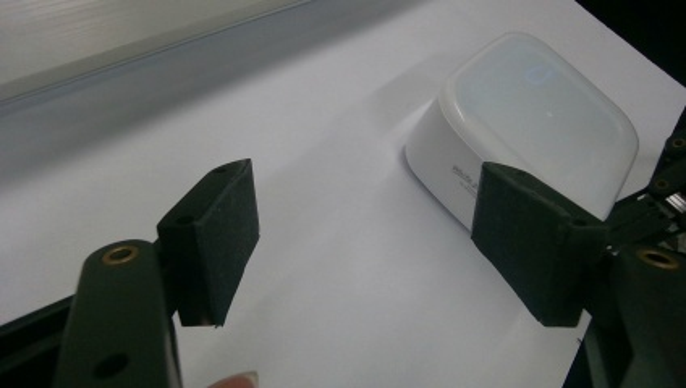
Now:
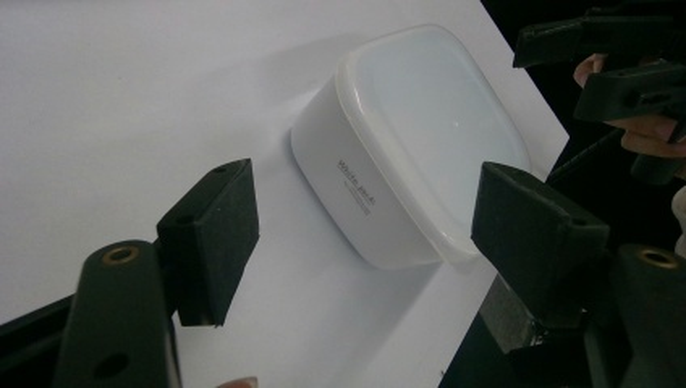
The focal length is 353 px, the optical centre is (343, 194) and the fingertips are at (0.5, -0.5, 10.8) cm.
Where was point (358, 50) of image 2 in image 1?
[456, 72]
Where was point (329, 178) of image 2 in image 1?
[445, 182]
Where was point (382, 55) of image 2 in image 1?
[474, 70]
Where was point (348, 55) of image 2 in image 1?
[448, 77]
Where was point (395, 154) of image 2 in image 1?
[501, 151]
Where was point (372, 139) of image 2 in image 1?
[479, 142]
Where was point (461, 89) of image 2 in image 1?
[550, 84]
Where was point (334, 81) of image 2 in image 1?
[438, 100]
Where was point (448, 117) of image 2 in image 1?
[543, 111]
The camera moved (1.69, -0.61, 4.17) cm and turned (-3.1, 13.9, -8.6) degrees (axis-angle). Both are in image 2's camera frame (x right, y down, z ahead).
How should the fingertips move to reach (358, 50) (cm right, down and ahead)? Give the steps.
Same point in image 1: (456, 72)
Lens distortion: small
Without the rotation = (456, 72) rotated by (3.1, -13.9, 8.6) degrees = (386, 69)
Disparity in x = 386 - 358 = 28 px
Pixels from centre = 386 - 343 = 43 px
Depth = (focal length · move right - pixels from centre · move ahead) / disparity = (353 · 1.69 - 43 · 4.17) / 28 = (596.57 - 179.31) / 28 = 417.26 / 28 = 14.9 cm
Right of the camera = (x - centre x) · depth / focal length = (358 - 343) · 14.9 / 353 = 0.6 cm
Down from the camera = (y - centre y) · depth / focal length = (50 - 194) · 14.9 / 353 = -6.1 cm
Offset = (right, down, depth) - fingertips = (0.6, -6.1, 14.9) - (0.5, -0.5, 10.8) = (0.1, -5.6, 4.1) cm
Between the fingers? no
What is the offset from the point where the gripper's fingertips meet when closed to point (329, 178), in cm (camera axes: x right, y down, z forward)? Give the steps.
Same point in image 1: (445, 182)
Lens distortion: small
Without the rotation = (445, 182) rotated by (3.1, -13.9, 8.6) degrees = (359, 172)
Disparity in x = 359 - 329 = 30 px
Pixels from centre = 359 - 343 = 16 px
Depth = (focal length · move right - pixels from centre · move ahead) / disparity = (353 · 1.69 - 16 · 4.17) / 30 = (596.57 - 66.72) / 30 = 529.85 / 30 = 17.7 cm
Right of the camera = (x - centre x) · depth / focal length = (329 - 343) · 17.7 / 353 = -0.7 cm
Down from the camera = (y - centre y) · depth / focal length = (178 - 194) · 17.7 / 353 = -0.8 cm
Offset = (right, down, depth) - fingertips = (-0.7, -0.8, 17.7) - (0.5, -0.5, 10.8) = (-1.2, -0.3, 6.9) cm
Between the fingers? no
